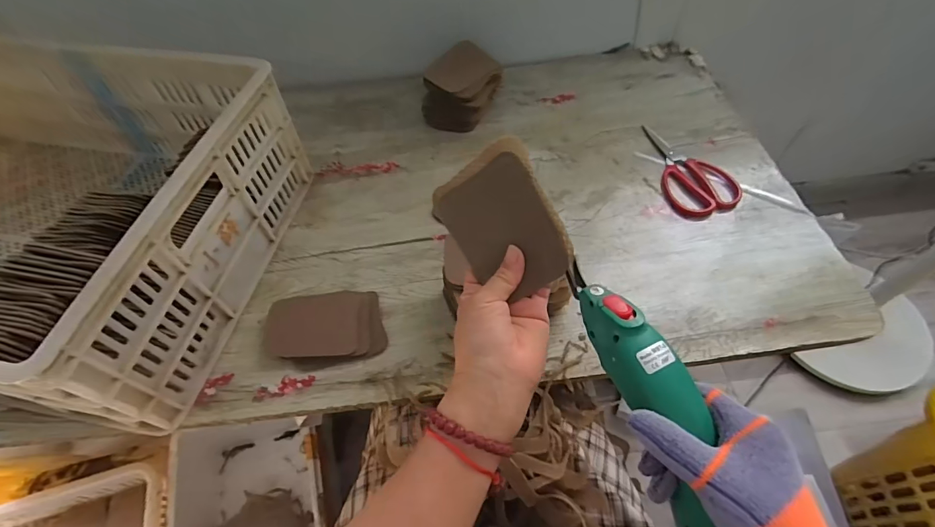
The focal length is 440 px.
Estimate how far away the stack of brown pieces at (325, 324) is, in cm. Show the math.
Edges: (263, 333), (385, 331)
True size ~ 14.5 cm
Apparent size = sqrt((385 - 263)**2 + (333 - 331)**2) = 122 px
Distance = focal length * true size / apparent size = 440 * 14.5 / 122 = 52.3 cm
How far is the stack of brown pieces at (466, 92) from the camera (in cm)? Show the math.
Edges: (462, 40), (462, 132)
True size ~ 14.8 cm
Apparent size = 132 - 40 = 92 px
Distance = focal length * true size / apparent size = 440 * 14.8 / 92 = 70.8 cm
